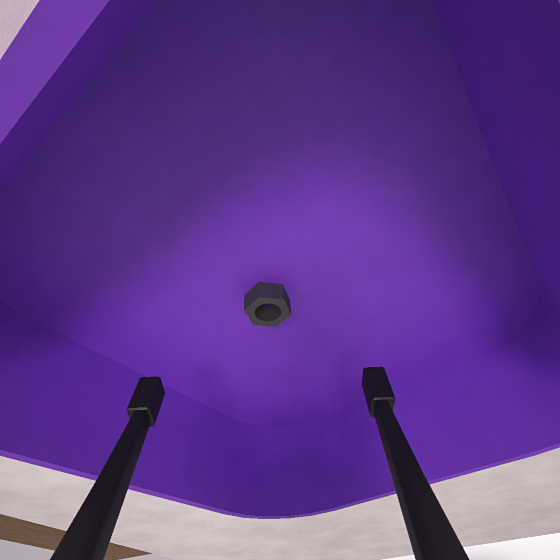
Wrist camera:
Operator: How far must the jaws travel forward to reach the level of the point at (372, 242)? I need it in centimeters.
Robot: about 4.4 cm
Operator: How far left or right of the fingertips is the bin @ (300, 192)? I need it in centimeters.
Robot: 1.5 cm to the right
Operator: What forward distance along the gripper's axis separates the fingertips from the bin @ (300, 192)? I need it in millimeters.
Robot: about 38 mm
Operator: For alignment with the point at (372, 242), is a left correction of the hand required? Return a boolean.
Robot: false
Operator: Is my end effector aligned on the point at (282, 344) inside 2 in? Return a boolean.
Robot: true
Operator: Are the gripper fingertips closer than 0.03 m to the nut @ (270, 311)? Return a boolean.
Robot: false
